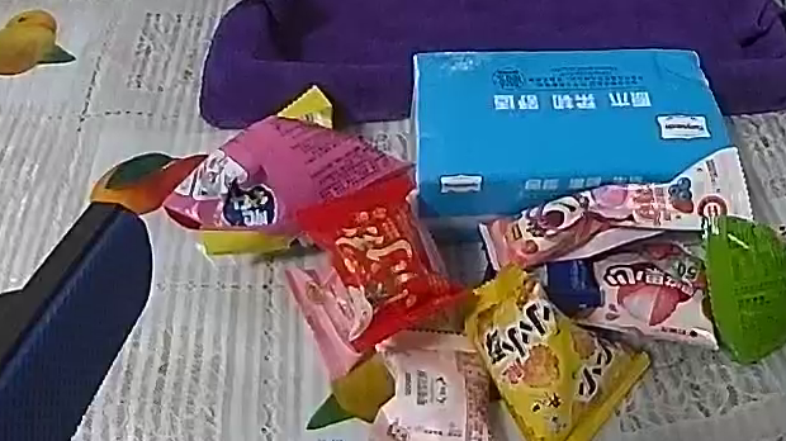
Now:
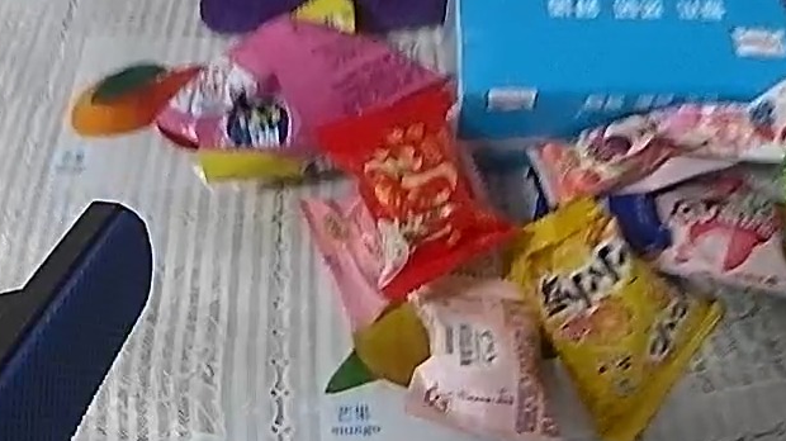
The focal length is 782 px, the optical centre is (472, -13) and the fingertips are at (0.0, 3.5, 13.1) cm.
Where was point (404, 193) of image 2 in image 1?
[368, 264]
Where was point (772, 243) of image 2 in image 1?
[695, 301]
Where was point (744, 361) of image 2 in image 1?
[669, 403]
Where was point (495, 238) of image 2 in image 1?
[447, 300]
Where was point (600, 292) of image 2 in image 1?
[530, 343]
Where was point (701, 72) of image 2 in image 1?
[629, 155]
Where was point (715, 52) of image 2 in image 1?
[643, 137]
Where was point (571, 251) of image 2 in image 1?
[506, 310]
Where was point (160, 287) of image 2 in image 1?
[167, 338]
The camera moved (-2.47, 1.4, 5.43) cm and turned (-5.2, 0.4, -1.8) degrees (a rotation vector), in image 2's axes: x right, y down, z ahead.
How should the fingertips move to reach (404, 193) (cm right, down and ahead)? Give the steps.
Match in image 1: (368, 264)
Lens distortion: too large to triangulate
Depth by eye ≈ 25.8 cm
Right of the camera ≈ -2.3 cm
Down from the camera ≈ 7.0 cm
From the fingertips = (right, down, depth) - fingertips = (-2.3, 7.0, 25.8) - (0.0, 3.5, 13.1) = (-2.3, 3.5, 12.7) cm
Would the fingertips close on that exact spot? no
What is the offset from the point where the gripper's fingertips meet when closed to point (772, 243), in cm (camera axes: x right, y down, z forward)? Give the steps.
Match in image 1: (695, 301)
Lens distortion: too large to triangulate
Depth by eye ≈ 28.0 cm
Right of the camera ≈ 11.8 cm
Down from the camera ≈ 10.1 cm
From the fingertips = (right, down, depth) - fingertips = (11.8, 10.1, 28.0) - (0.0, 3.5, 13.1) = (11.8, 6.6, 14.9) cm
Would the fingertips close on that exact spot? no
